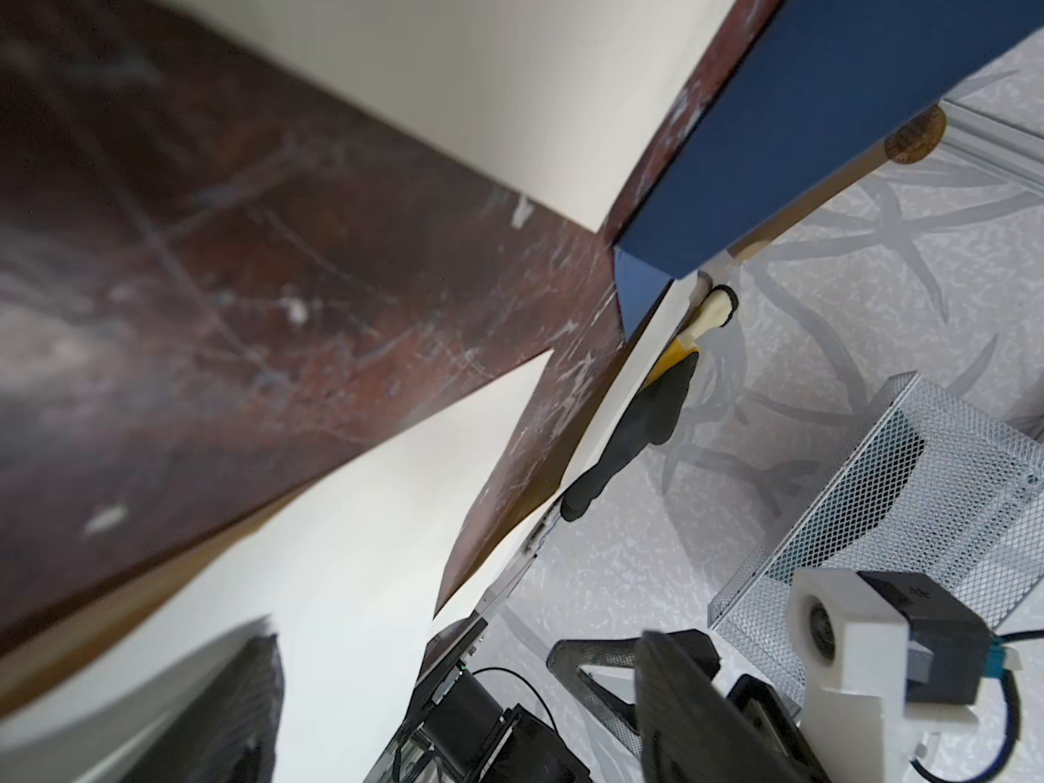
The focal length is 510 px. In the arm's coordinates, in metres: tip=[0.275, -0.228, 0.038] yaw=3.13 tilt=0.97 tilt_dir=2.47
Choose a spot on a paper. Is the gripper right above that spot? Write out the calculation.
Paper: at (330, 576)
Where the gripper would land: (349, 548)
Gap right in the image ~ -0.006 m
Gap up in the image ~ -0.003 m
Image right, in the arm's axes = (cos(yaw), sin(yaw)) = (cos(3.13), sin(3.13)) = (-1.000, 0.012)
Image up, in the arm's axes = (-sin(yaw), cos(yaw)) = (-0.012, -1.000)
Move = gap right * image right + gap up * image up = -0.006 * (-1.000, 0.012) + (-0.003) * (-0.012, -1.000) = (0.006, 0.003) m
Goal = tip + move = (0.275, -0.228) + (0.006, 0.003) = (0.281, -0.225) m
Distance to move = sqrt(0.006**2 + 0.003**2) = 0.007 m
Lined up (within 0.02 m)? 0.007 < 0.02, so yes
